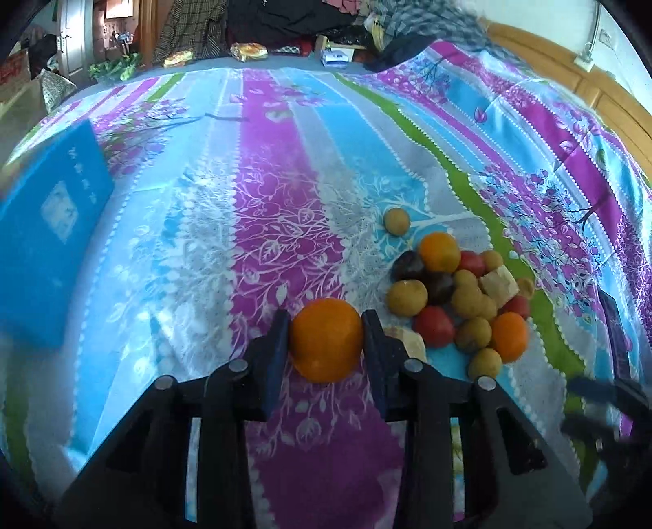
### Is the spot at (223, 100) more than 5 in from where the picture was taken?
yep

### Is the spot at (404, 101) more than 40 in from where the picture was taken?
nope

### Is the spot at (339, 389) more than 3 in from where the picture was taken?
yep

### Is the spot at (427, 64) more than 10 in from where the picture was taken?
yep

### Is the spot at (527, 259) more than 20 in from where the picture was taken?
nope

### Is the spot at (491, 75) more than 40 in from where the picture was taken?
nope

